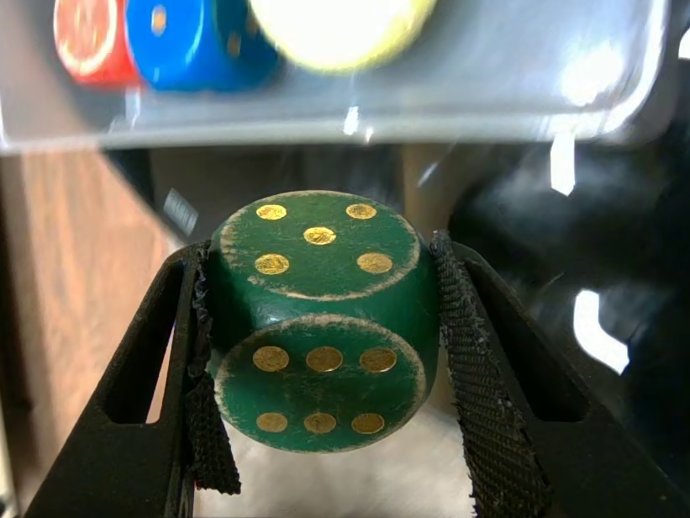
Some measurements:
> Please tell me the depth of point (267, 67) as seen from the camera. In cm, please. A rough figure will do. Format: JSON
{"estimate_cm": 22}
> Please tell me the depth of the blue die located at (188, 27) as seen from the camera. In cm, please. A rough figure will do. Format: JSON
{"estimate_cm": 19}
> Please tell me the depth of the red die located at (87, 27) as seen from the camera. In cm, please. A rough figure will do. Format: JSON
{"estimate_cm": 22}
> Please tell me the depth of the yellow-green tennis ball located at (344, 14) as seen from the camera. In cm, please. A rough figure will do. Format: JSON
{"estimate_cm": 17}
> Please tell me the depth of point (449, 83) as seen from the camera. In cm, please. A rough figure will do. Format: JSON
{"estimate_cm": 20}
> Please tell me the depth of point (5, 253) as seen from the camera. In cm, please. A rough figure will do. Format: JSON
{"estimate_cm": 114}
